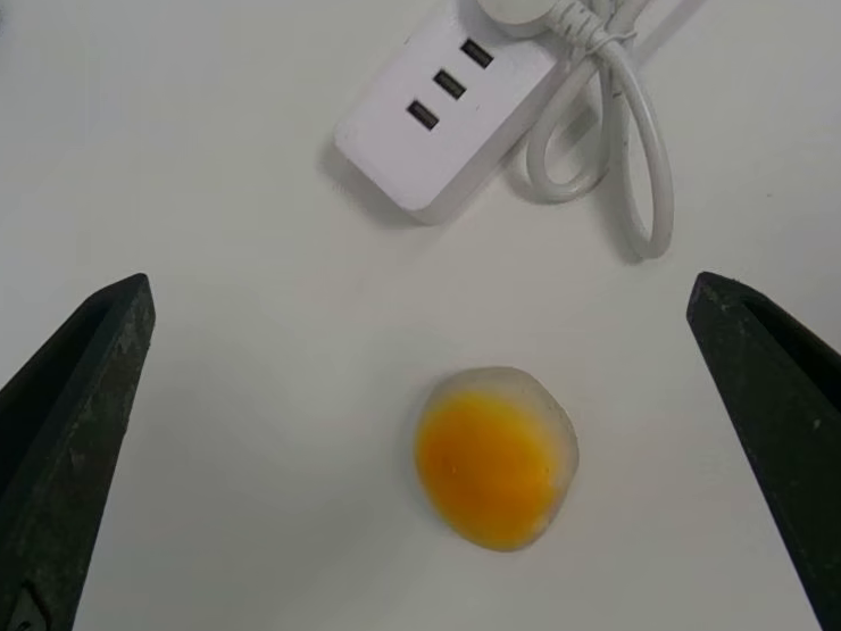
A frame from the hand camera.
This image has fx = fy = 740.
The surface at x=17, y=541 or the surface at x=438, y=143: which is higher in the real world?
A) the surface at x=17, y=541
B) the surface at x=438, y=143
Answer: A
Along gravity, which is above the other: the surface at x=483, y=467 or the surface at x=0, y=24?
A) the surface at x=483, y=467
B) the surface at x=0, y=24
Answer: A
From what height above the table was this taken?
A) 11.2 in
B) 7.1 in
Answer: A
